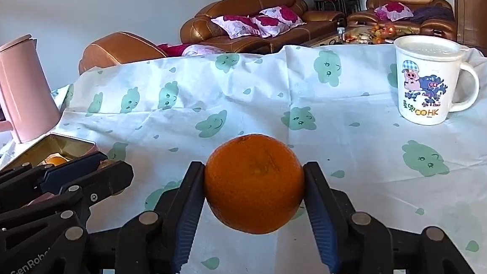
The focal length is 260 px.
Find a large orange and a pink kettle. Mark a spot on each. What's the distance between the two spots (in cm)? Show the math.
Large orange: pixel (254, 181), depth ≈ 10.0 cm
Pink kettle: pixel (33, 105), depth ≈ 40.3 cm
Gap across the image ≈ 46.9 cm
Depth gap = 40.3 − 10.0 = 30.3 cm
Distance = √(gap across the image² + depth gap²) = √(46.9² + 30.3²) = 55.8 cm
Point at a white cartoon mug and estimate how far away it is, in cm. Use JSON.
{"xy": [430, 63], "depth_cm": 23.9}
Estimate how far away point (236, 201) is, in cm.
9.8
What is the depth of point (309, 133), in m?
0.304
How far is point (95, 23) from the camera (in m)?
2.115
